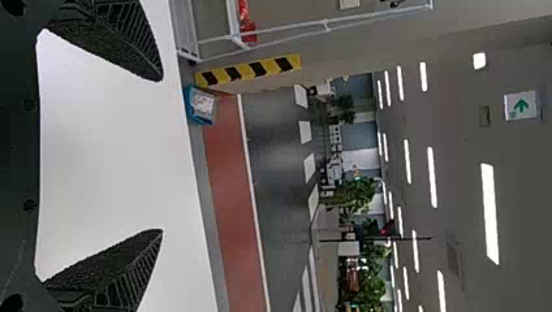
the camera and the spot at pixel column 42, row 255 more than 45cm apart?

no

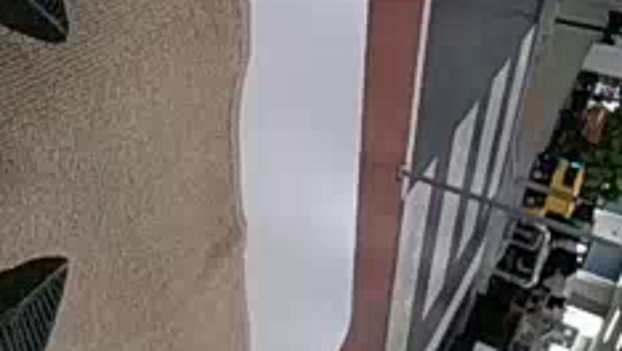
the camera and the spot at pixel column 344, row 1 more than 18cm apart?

yes

